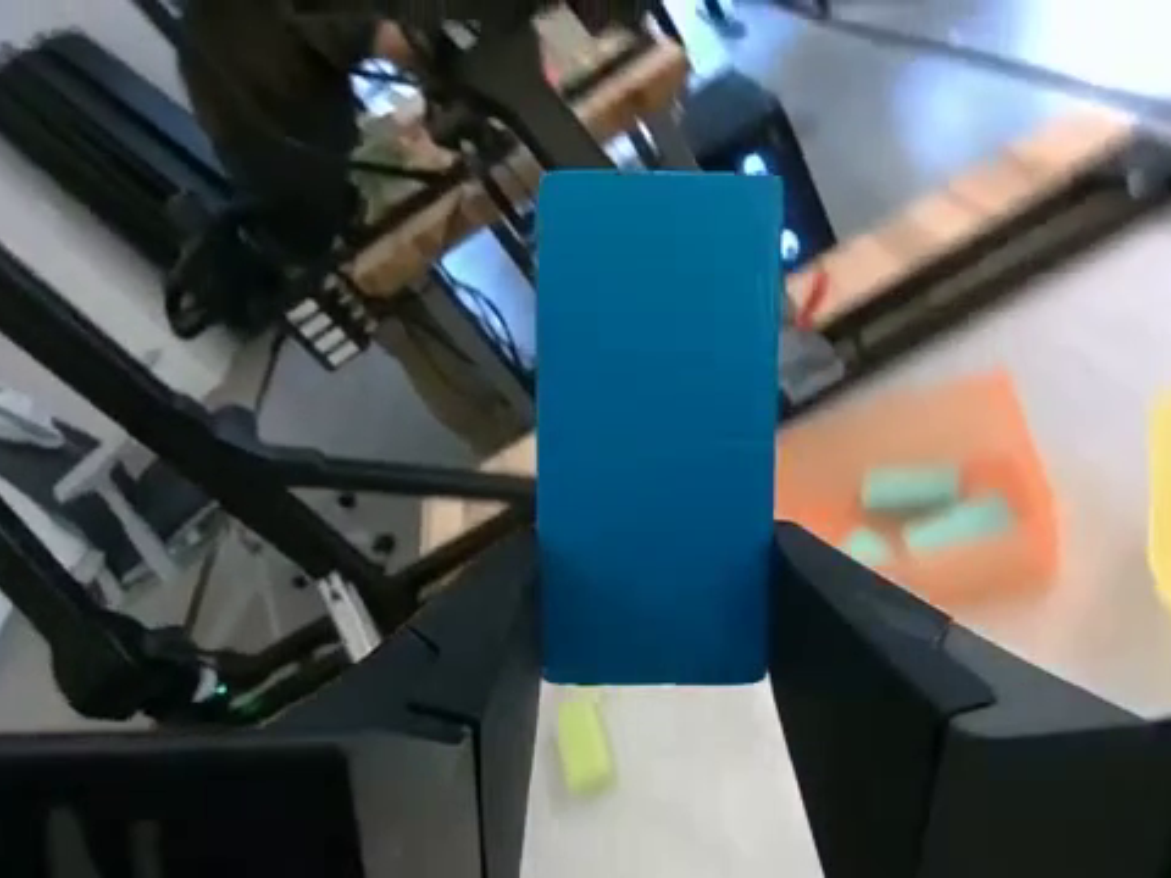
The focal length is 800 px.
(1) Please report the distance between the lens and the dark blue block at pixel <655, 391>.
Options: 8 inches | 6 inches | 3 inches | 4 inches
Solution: 4 inches
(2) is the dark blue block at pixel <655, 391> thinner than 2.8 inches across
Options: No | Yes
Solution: Yes
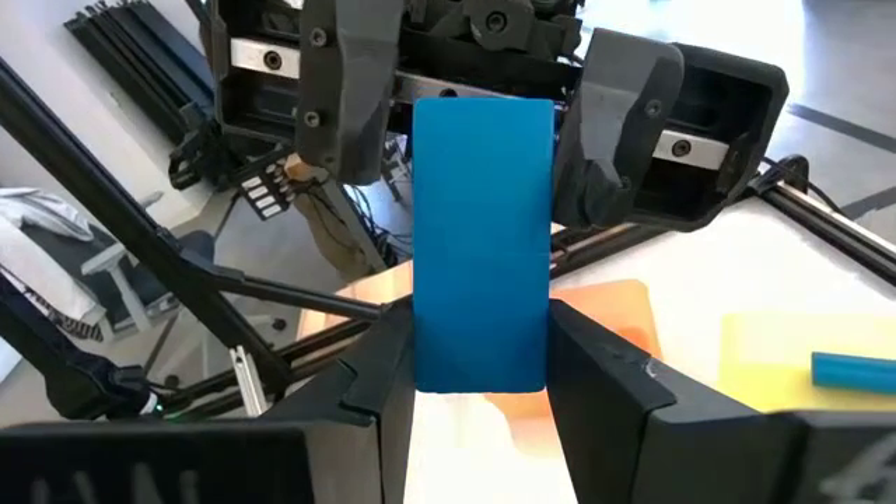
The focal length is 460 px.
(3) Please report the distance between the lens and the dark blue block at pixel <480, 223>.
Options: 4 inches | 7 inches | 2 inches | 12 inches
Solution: 4 inches
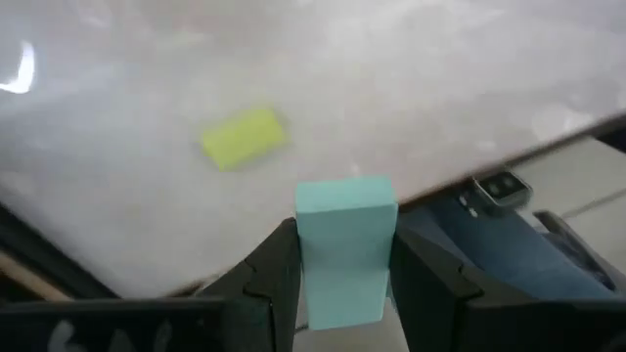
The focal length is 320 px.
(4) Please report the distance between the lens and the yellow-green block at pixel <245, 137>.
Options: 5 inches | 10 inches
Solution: 10 inches
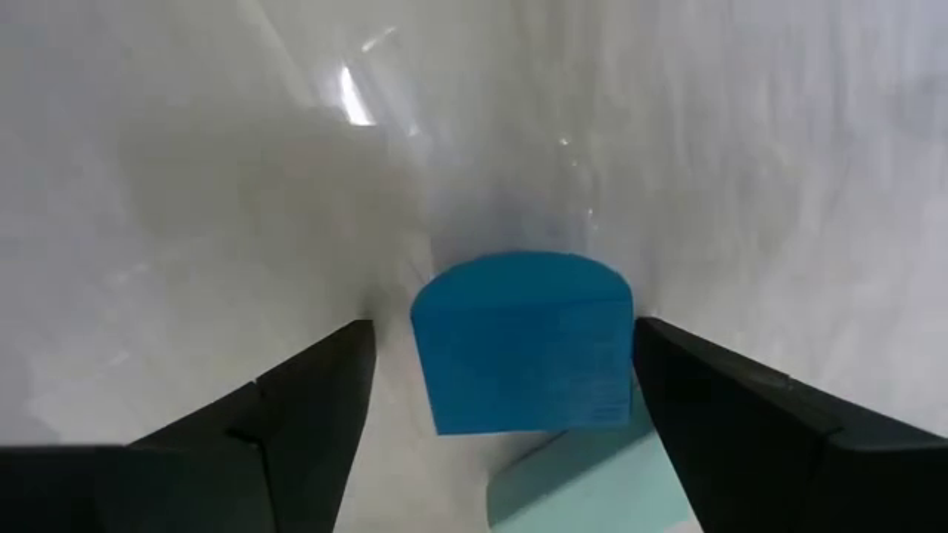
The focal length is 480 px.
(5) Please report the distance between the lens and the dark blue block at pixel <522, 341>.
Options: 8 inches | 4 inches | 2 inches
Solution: 4 inches
